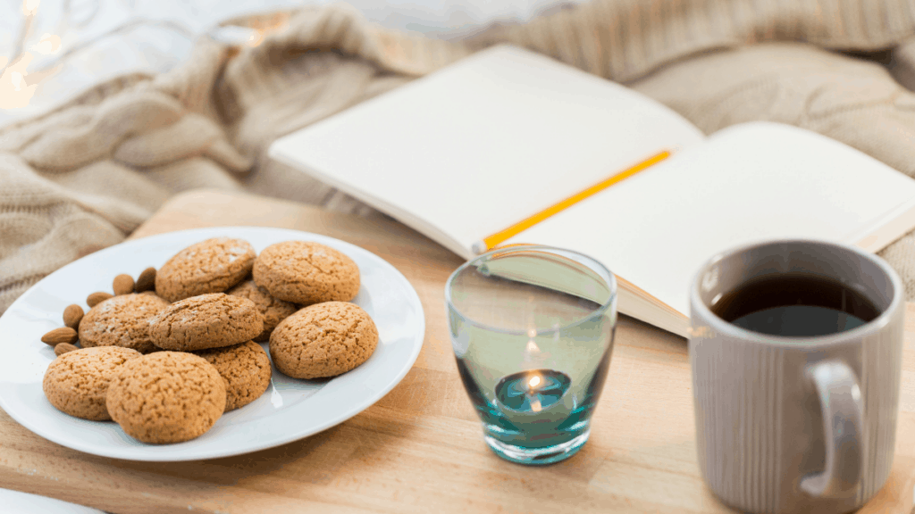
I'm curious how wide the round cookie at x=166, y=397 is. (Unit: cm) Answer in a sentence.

The round cookie at x=166, y=397 measures 6cm across.

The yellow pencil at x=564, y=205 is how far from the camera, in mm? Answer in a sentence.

In camera coordinates, the yellow pencil at x=564, y=205 has a depth of 768mm.

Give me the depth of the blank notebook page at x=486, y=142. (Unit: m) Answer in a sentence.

The z-distance from the camera to the blank notebook page at x=486, y=142 is 0.84m.

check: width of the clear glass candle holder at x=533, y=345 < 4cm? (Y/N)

N

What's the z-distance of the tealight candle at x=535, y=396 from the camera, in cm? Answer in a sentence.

In this image, the depth of the tealight candle at x=535, y=396 is roughly 55cm.

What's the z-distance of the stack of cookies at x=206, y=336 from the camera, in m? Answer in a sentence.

The camera is separated from the stack of cookies at x=206, y=336 by 0.58m.

